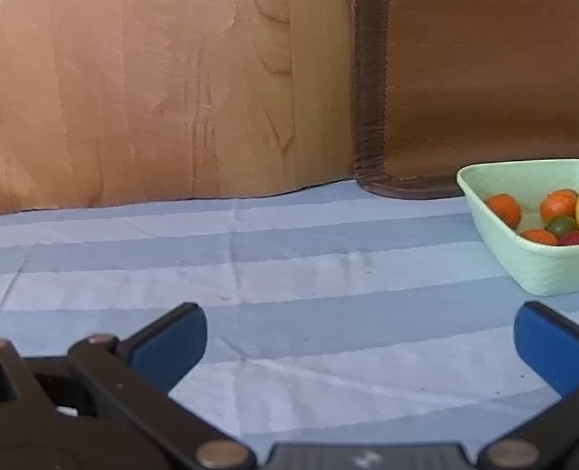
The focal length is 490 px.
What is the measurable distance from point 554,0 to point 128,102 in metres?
0.528

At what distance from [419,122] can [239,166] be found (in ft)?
0.726

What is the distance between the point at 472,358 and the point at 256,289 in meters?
0.175

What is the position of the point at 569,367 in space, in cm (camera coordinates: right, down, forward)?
(6.5, 3.3, 10.0)

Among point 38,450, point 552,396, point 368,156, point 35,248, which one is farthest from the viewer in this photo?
point 368,156

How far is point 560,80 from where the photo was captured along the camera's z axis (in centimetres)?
55.3

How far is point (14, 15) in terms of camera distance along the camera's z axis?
0.460m

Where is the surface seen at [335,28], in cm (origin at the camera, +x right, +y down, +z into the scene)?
(4.6, -22.6, 50.2)

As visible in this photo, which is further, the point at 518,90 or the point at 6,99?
the point at 518,90

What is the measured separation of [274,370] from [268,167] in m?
0.298

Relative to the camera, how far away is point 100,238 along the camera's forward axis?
0.489 m

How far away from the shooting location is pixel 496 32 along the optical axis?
513 mm

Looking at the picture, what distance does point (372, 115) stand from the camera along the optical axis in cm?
56.1

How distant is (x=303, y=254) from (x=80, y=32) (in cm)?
34.5

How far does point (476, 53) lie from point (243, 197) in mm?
326

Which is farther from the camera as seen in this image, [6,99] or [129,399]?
[6,99]

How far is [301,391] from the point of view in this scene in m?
0.291

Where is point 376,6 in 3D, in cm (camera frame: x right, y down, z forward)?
(9.0, -24.8, 48.8)

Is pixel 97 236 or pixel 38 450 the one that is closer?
pixel 38 450

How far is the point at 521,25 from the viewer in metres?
0.510

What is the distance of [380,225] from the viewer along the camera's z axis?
1.556 ft

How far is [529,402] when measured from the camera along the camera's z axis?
0.843 feet

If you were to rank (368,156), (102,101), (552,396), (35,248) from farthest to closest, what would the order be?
(368,156)
(102,101)
(35,248)
(552,396)
